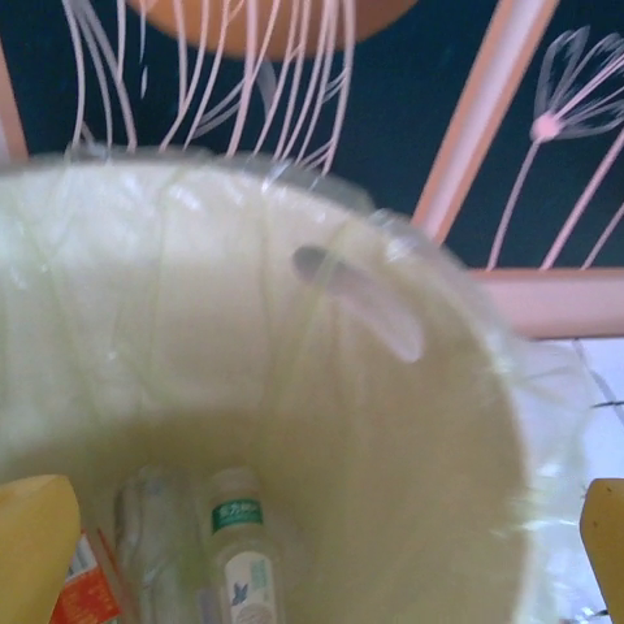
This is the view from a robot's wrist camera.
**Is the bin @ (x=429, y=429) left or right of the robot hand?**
right

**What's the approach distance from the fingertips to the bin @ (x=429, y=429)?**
around 0.125 metres

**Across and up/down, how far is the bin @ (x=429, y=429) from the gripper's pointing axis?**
right by 0.048 metres and down by 0.084 metres

